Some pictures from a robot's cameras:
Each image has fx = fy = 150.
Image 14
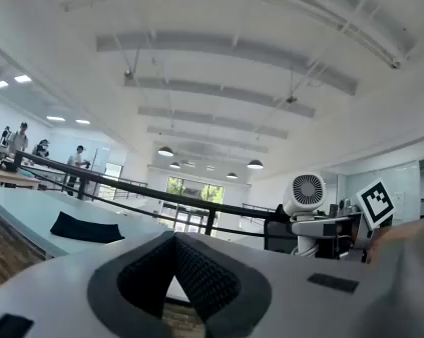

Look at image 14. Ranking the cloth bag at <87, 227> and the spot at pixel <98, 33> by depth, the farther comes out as the spot at pixel <98, 33>.
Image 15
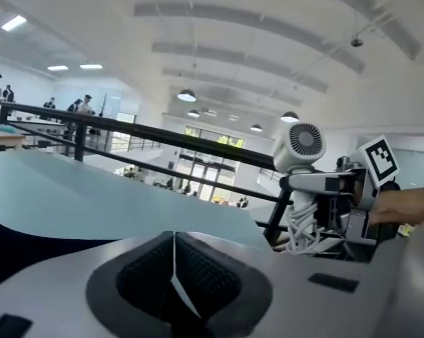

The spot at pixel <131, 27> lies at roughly 244cm from the camera.
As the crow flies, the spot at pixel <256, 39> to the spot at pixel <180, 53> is 230cm.
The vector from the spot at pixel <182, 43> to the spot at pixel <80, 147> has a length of 448cm.
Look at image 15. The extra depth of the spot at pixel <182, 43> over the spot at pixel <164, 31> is 55cm.
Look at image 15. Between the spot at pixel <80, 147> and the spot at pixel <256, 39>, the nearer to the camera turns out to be the spot at pixel <80, 147>.
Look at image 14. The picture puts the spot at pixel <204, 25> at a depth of 202cm.
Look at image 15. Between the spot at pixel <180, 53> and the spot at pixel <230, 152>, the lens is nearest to the spot at pixel <230, 152>.
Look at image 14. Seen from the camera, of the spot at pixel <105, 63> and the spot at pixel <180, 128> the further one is the spot at pixel <180, 128>.
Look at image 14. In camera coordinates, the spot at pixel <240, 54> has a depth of 248cm.
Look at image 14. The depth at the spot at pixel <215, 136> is 651cm.
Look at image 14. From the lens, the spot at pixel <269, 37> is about 219cm away.
